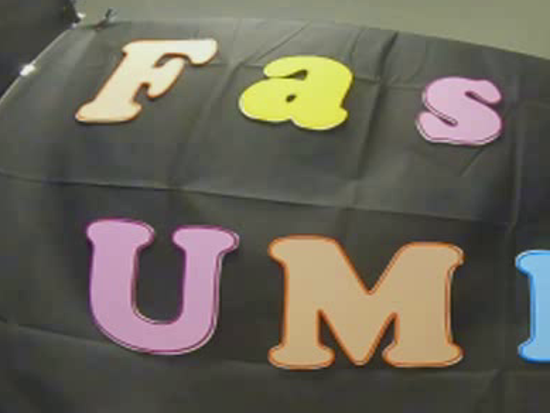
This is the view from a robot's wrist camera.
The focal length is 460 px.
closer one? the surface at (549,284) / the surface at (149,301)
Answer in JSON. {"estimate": "surface at (549,284)"}
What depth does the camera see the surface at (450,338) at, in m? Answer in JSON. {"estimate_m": 0.717}
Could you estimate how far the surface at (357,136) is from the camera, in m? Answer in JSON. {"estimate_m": 0.890}
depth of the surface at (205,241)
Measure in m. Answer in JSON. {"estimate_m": 0.841}
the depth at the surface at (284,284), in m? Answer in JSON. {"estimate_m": 0.796}
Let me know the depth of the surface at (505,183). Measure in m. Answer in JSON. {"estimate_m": 0.803}
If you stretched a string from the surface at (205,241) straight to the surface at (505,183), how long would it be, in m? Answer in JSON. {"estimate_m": 0.605}
